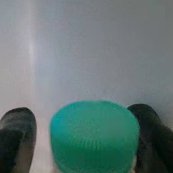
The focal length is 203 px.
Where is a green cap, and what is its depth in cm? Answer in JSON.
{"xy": [94, 141], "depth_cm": 6.7}
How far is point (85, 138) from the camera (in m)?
0.068
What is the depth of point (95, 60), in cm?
9.4
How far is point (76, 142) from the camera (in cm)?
6.8
